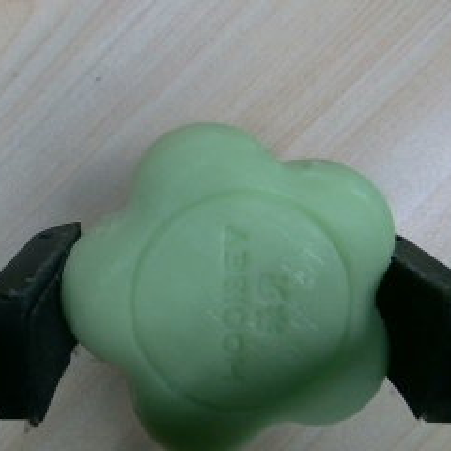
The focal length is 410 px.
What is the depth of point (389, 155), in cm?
12.5
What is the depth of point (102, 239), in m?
0.07
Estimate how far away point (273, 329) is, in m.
0.07
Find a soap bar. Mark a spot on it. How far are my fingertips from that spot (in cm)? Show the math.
Where the fingertips would meet: at (213, 252), depth: about 11.4 cm
Soap bar: at (220, 280), depth: about 7.0 cm
Ahead = object depth - fingertip depth = 7.0 - 11.4 = -4.4 cm
Right of the fingertips: about -0.2 cm
Down from the fingertips: about 0.2 cm
Straight-line distance = sqrt(ahead^2 + right^2 + down^2) = sqrt((-4.4)^2 + (-0.2)^2 + 0.2^2) = 4.4 cm
